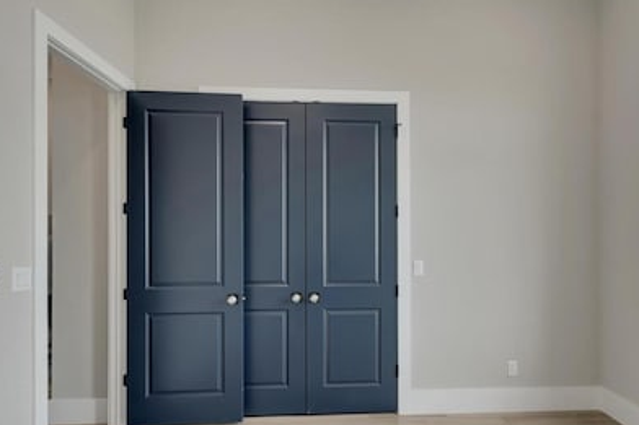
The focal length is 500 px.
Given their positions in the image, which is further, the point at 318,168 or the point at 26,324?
the point at 318,168

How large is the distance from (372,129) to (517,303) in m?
1.77

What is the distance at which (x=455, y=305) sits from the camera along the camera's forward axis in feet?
12.4

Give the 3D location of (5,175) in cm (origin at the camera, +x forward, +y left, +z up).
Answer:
(253, 143, 16)

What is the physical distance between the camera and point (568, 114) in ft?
12.6

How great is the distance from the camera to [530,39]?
12.8 ft

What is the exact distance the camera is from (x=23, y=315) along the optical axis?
8.52 ft

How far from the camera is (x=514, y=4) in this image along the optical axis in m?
3.92

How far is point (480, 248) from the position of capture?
3788 mm

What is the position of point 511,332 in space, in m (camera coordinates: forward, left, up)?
(3.72, -1.51, -0.95)

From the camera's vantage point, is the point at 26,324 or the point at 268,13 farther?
the point at 268,13

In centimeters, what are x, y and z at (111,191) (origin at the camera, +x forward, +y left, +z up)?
(380, 145, 13)

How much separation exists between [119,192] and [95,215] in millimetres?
311

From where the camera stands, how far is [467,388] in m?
3.68

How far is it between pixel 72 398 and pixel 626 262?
4147 mm

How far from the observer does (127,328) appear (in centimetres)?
371

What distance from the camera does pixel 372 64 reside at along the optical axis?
3938mm

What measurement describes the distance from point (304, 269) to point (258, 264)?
344 millimetres

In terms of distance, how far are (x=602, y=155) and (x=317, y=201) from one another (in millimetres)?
2253

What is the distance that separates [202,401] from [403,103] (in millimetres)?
2675
